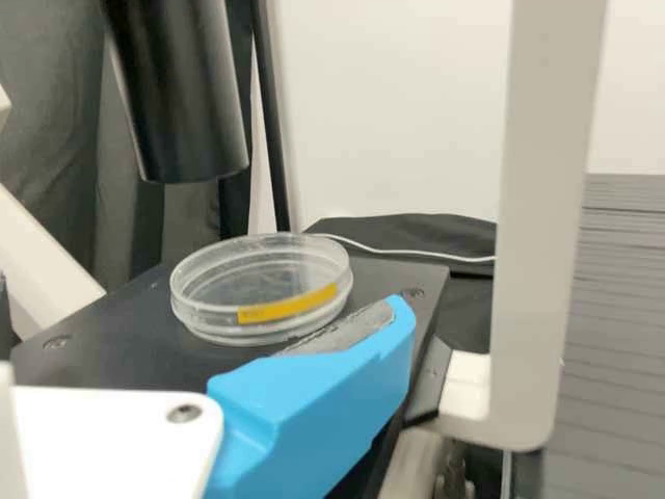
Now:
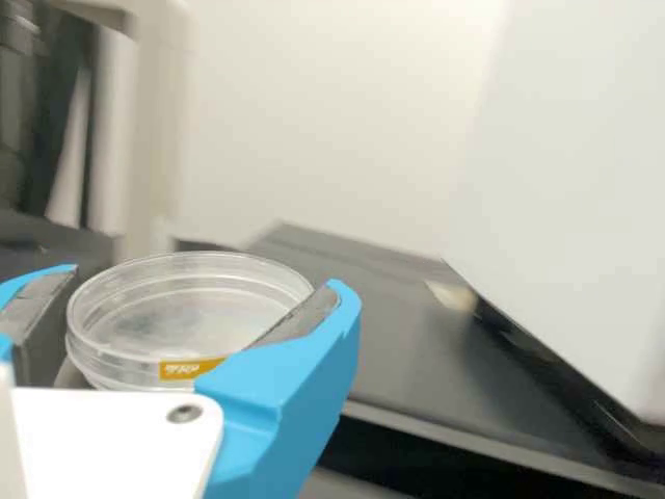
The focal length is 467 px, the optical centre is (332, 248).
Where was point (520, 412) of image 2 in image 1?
out of view
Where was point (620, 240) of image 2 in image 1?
out of view
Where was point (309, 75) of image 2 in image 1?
out of view
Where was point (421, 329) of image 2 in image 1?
out of view
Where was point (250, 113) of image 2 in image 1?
[450, 43]
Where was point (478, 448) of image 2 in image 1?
out of view
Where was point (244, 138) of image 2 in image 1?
[446, 78]
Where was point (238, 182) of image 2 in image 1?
[446, 135]
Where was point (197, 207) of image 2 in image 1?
[401, 177]
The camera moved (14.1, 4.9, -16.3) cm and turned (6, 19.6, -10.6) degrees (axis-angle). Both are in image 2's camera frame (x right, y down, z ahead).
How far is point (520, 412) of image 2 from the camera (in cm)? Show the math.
In image 1: out of view, so can't triangulate
Estimated depth ≈ 34.2 cm
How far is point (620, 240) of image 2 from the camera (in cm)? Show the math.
In image 1: out of view, so can't triangulate
Estimated depth ≈ 30.0 cm
